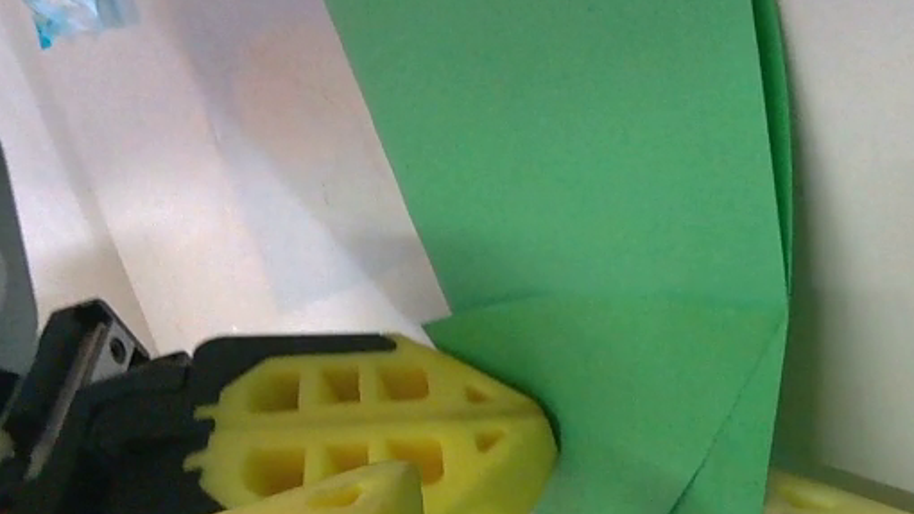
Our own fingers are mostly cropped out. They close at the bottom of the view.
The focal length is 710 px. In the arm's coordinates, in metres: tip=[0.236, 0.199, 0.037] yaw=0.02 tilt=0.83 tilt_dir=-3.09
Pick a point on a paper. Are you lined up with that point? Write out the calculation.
Paper: pixel (586, 138)
Going straight down, the gripper lands at: (690, 410)
Offset right in the image ~ -0.024 m
Offset up in the image ~ 0.036 m
Image right, in the arm's axes = (cos(yaw), sin(yaw)) = (cos(0.02), sin(0.02)) = (1.000, 0.020)
Image up, in the arm's axes = (-sin(yaw), cos(yaw)) = (-0.020, 1.000)
Move = offset right * image right + offset up * image up = -0.024 * (1.000, 0.020) + 0.036 * (-0.020, 1.000) = (-0.025, 0.036) m
New position = tip + move = (0.236, 0.199) + (-0.025, 0.036) = (0.211, 0.235) m
Length of the move = sqrt((-0.025)**2 + 0.036**2) = 0.044 m
Lined up (within 0.02 m)? 0.044 >= 0.02, so no
